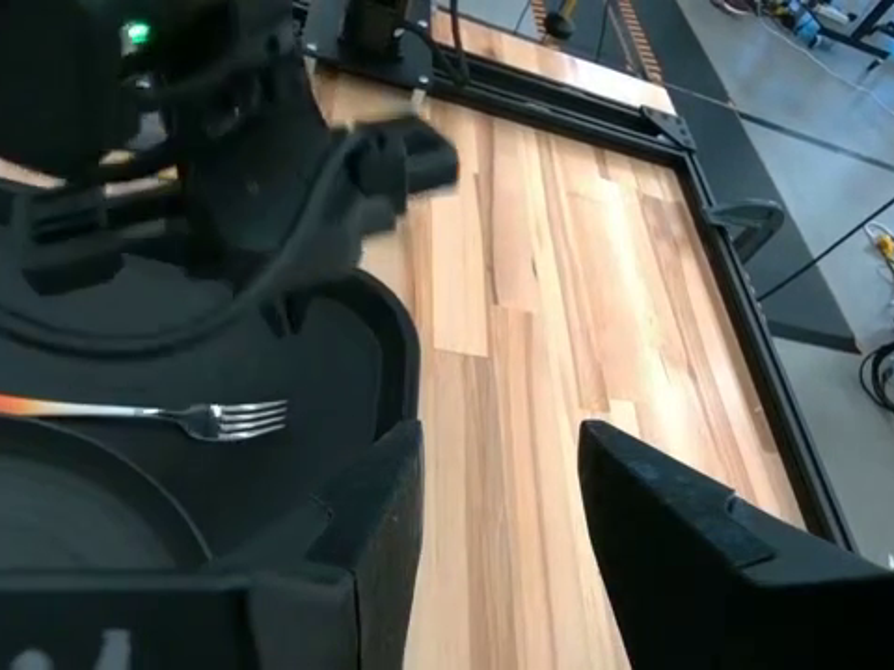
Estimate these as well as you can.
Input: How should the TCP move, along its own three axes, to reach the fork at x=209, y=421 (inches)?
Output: You'd move 5.9 inches left, 4.3 inches down and 8.4 inches forward.
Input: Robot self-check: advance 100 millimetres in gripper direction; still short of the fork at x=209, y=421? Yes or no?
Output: Yes
